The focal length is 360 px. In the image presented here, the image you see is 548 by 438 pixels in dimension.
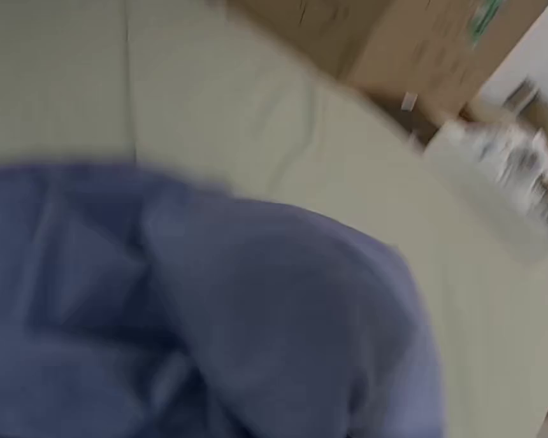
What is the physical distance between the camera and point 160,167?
1.006 ft

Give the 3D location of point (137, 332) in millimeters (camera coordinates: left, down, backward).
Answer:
(76, 59, -183)

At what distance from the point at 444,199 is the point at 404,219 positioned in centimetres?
14.3

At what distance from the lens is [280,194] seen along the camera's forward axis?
1.145 feet

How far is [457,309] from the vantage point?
33.5cm

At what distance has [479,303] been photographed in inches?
14.09

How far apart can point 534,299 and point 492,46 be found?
2.179 ft

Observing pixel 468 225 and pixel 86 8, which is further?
pixel 86 8

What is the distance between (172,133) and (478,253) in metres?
0.41

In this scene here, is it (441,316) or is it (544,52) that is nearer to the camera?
(441,316)

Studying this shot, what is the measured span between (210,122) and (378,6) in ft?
1.32

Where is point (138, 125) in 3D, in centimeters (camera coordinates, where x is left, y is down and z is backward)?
(13.6, -9.7, -34.9)

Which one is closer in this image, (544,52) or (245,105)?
(245,105)

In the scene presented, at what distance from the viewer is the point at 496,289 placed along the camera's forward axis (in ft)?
1.30

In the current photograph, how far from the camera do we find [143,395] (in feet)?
0.51

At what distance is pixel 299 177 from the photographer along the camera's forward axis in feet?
1.26

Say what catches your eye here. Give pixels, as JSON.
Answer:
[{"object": "shirt", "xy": [64, 360]}]

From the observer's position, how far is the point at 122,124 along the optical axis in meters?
0.34
